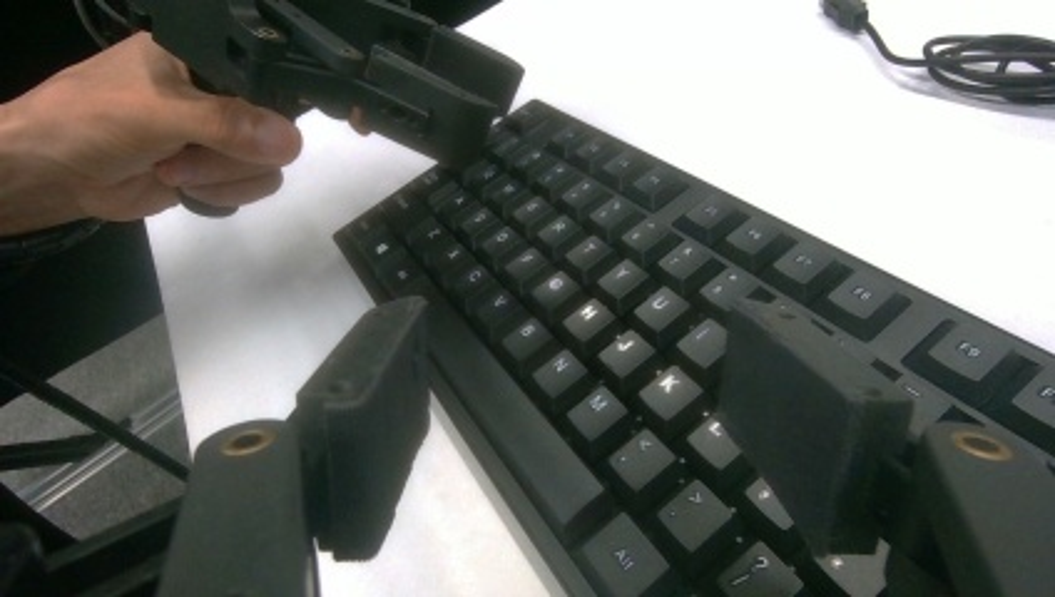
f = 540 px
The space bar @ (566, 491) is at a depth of 0.14 m.
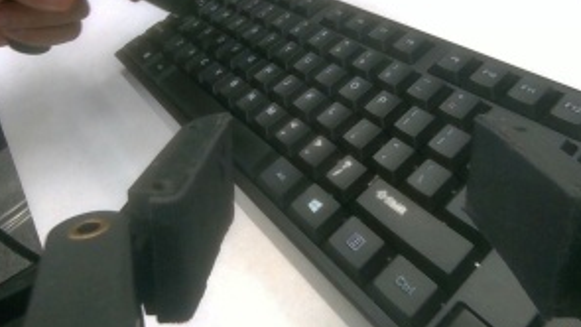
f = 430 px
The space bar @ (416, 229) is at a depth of 0.16 m.
